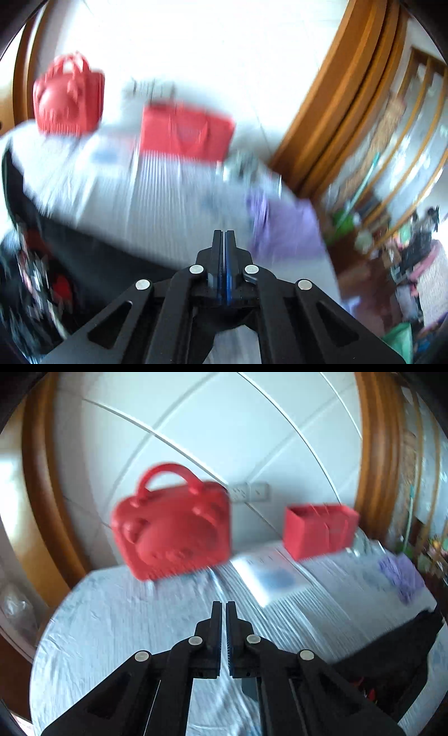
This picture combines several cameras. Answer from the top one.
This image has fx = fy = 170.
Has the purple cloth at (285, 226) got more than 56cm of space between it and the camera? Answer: no
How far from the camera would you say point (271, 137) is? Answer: 87.2cm
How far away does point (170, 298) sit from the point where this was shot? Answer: 5.5cm
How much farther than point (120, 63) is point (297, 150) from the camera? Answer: 34.4cm
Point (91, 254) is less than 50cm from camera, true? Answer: yes
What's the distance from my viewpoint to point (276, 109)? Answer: 75.5cm
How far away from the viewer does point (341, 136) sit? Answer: 71.6cm
